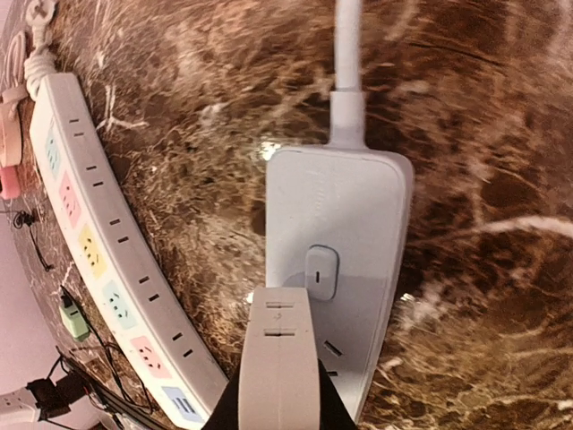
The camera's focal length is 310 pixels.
Is the camera closer to point (437,114) than to point (67,352)?
Yes
Which is closer to where the photo was taken from, point (518,190) or point (211,98)? Tell me briefly.
Closer: point (518,190)
What's the depth of point (174,329) in this frame? Tell me briefly.
Estimated at 0.178 m.
the depth at point (91,261)? Tell me briefly.
Close to 0.189 m.
So how far away from us is point (213,175) in this picture? Answer in a sentence.
It's 0.145 m away.
